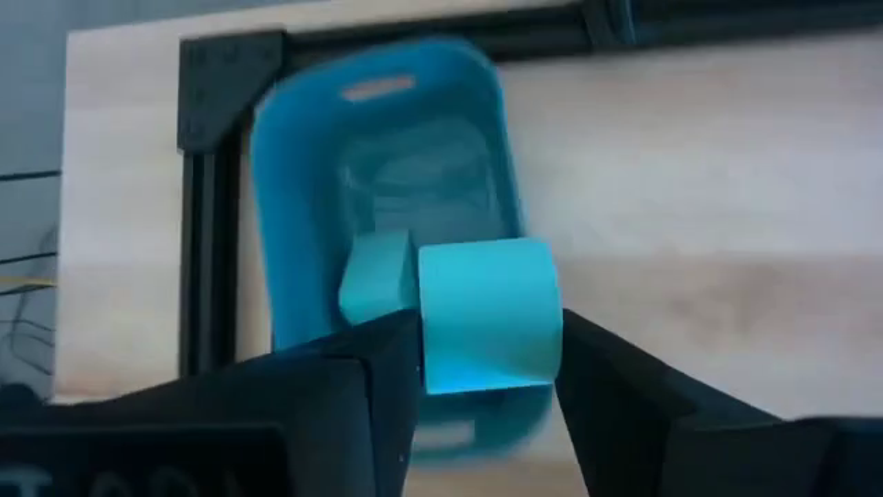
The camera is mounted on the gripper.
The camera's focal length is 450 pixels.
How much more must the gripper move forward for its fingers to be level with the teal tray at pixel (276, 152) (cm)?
10.6
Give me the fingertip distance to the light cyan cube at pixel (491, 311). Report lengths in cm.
1.6
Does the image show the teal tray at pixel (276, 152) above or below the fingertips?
above
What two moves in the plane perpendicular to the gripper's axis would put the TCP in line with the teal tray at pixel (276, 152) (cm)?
8.6 left, then 3.0 up
